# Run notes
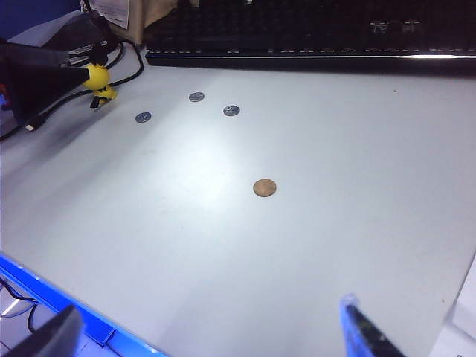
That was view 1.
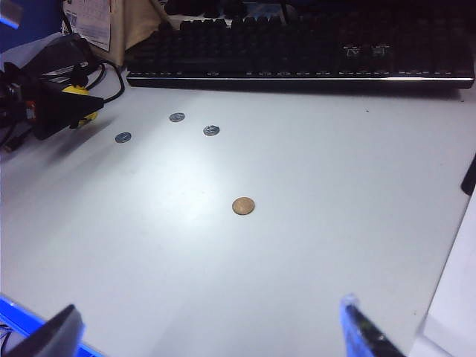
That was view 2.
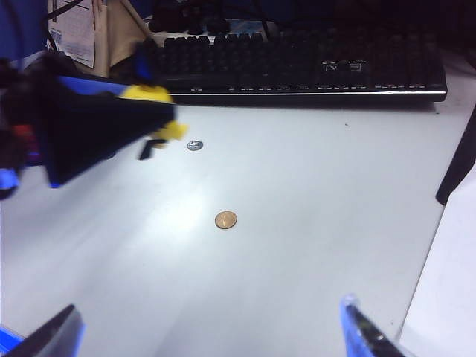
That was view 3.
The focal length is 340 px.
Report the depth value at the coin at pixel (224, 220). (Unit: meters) ~0.306 m
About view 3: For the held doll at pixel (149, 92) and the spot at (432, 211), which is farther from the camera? the spot at (432, 211)
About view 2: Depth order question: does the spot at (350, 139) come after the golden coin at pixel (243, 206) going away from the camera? yes
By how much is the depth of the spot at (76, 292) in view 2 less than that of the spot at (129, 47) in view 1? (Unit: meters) 0.273 m
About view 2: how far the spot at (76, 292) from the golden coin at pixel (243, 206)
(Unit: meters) ~0.148 m
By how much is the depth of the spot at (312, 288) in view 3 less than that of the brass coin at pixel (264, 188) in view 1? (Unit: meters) 0.047 m
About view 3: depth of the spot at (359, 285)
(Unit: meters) ~0.247 m
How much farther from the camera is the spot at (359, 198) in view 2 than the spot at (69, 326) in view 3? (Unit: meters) 0.204 m
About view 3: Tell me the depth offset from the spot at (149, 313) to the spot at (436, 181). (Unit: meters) ~0.062 m
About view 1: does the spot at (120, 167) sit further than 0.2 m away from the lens yes
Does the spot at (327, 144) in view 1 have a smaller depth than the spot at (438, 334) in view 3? no
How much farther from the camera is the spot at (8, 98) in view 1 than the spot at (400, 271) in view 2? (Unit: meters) 0.052 m
